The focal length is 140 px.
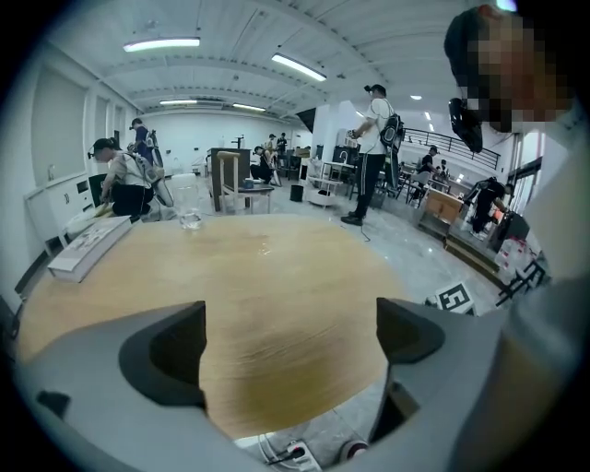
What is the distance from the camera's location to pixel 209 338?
134 millimetres

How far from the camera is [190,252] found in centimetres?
26.8

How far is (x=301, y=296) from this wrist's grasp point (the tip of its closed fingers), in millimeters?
117

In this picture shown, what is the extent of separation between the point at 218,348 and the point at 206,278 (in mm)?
124

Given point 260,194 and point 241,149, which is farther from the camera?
point 241,149

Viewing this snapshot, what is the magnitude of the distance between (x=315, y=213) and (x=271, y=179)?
2.29 metres

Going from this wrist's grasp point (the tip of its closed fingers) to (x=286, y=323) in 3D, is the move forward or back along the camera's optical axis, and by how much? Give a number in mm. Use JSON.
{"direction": "forward", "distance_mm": 63}

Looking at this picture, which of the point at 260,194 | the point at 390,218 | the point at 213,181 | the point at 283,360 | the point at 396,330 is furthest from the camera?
the point at 390,218

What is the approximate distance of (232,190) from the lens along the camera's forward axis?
3.262 feet

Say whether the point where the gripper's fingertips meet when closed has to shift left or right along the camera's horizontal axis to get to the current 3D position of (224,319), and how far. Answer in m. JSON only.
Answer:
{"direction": "left", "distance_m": 0.103}

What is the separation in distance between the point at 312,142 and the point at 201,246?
16.865 ft

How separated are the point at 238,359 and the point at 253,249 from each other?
221 mm

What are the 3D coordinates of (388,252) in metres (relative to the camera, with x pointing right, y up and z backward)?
(0.971, -0.188, -1.263)

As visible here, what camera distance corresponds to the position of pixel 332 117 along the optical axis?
10.503ft

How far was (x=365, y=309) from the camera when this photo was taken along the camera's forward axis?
0.20 metres

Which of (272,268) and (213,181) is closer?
(272,268)

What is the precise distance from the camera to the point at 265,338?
150 mm

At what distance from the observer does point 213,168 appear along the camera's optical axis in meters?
1.36

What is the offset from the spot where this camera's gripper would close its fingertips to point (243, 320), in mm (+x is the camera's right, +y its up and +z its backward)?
(-77, -65, -57)

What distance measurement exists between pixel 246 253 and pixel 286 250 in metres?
0.09

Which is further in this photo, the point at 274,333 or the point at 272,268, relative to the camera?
the point at 272,268

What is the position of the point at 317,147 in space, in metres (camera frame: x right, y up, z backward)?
(0.771, 2.820, -4.098)

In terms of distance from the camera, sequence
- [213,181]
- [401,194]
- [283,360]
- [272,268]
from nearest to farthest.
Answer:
[283,360]
[272,268]
[213,181]
[401,194]

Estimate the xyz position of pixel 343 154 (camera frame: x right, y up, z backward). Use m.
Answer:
(1.311, 2.117, -3.289)

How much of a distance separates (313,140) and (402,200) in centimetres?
336.5

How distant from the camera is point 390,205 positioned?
271.6cm

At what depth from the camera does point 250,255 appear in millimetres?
289
